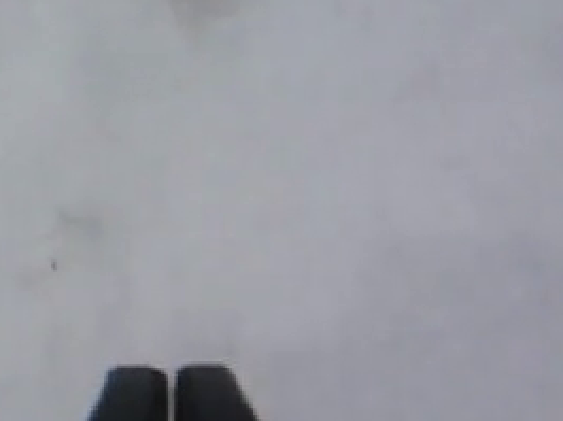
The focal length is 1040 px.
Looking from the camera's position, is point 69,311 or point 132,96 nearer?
point 69,311

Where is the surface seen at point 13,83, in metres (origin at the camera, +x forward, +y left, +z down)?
(0.243, 0.064, -0.030)

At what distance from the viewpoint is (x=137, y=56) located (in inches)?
9.43

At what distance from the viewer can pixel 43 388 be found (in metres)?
0.204

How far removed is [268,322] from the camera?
7.89 inches

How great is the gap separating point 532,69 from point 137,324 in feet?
0.310

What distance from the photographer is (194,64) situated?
0.234 metres

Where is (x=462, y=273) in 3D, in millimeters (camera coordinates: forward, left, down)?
(197, -33, 11)

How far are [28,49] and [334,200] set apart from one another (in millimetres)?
89

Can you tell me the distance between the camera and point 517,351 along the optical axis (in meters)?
0.189

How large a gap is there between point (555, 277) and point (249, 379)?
2.28 inches

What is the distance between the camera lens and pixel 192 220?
0.705 feet

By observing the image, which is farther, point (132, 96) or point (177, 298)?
point (132, 96)

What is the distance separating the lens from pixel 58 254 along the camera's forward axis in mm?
218

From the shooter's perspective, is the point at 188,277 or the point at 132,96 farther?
the point at 132,96

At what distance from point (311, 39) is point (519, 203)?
0.197ft

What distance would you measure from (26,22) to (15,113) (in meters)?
0.028

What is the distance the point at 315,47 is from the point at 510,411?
0.291ft

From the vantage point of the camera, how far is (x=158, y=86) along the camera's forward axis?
0.234 m

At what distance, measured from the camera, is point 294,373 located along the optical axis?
0.195 metres

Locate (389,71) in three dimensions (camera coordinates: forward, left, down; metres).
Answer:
(0.222, -0.023, -0.030)
